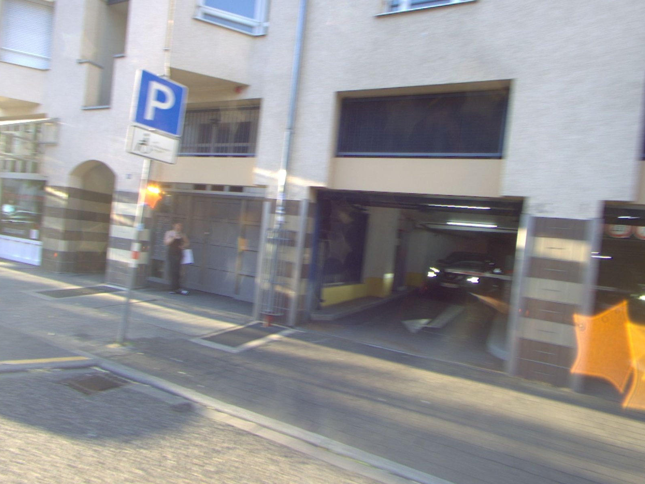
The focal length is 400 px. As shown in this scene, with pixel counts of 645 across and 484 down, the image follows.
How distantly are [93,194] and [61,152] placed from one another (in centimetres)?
119

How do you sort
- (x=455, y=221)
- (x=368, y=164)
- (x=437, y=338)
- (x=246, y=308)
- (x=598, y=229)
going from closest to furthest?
(x=598, y=229) < (x=368, y=164) < (x=437, y=338) < (x=246, y=308) < (x=455, y=221)

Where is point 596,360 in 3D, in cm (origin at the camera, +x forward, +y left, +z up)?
(678, -461, -193)

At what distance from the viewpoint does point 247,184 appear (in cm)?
735

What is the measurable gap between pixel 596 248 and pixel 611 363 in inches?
117

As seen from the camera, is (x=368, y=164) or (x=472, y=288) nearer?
(x=368, y=164)

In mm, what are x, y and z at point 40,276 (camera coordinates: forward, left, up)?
(9111, 6598, -765)

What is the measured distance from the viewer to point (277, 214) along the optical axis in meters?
6.82

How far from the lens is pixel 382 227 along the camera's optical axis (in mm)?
11011

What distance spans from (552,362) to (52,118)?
37.9ft

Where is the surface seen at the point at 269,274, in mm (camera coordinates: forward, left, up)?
(6683, 887, -528)

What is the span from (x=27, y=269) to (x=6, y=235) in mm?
2202

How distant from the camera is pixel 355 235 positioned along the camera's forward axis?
32.5 ft

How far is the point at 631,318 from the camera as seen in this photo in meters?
10.5

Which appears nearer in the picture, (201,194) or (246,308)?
(246,308)

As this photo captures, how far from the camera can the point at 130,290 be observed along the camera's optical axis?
833 cm

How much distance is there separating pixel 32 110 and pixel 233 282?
6.96 m

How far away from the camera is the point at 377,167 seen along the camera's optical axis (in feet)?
20.7

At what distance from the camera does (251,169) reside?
7342 mm

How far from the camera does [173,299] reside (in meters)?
8.02

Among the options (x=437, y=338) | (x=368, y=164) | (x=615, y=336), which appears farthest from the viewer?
(x=615, y=336)

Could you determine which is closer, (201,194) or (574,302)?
(574,302)

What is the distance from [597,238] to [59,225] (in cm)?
1069
